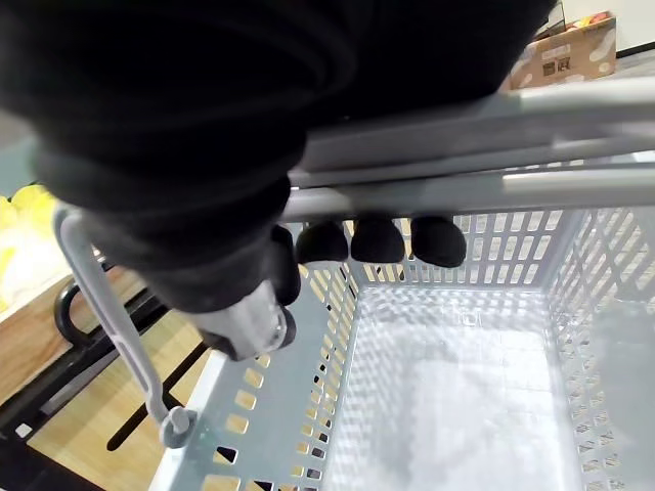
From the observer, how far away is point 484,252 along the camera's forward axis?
0.30m

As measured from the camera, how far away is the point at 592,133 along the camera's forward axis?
0.07 m

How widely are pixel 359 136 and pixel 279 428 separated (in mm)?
214

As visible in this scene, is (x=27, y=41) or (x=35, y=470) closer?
(x=27, y=41)

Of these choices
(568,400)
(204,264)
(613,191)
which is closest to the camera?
(204,264)

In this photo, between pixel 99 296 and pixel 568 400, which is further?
pixel 568 400

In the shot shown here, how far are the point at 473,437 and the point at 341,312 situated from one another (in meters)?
0.17

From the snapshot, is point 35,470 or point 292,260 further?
point 35,470

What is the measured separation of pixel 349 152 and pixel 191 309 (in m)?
0.06

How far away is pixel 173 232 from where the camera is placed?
0.177 ft

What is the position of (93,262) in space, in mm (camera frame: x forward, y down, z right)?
(112, 2, -82)

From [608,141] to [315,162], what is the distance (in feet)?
0.22

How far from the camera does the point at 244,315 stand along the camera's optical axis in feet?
0.25

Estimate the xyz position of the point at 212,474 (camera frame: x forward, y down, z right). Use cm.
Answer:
(15.1, 10.6, -5.3)

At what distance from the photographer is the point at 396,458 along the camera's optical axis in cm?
29.2

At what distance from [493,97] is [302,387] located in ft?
0.81

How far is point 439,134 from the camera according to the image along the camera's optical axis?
2.84 inches

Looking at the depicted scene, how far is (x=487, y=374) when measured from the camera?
317mm

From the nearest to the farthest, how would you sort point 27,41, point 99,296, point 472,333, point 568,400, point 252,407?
point 27,41, point 99,296, point 252,407, point 568,400, point 472,333

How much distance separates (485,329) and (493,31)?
0.34m

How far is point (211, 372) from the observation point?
0.558ft

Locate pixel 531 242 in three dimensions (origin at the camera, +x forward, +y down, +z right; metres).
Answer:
(0.293, -0.014, 0.200)

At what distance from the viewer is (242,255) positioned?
0.06m
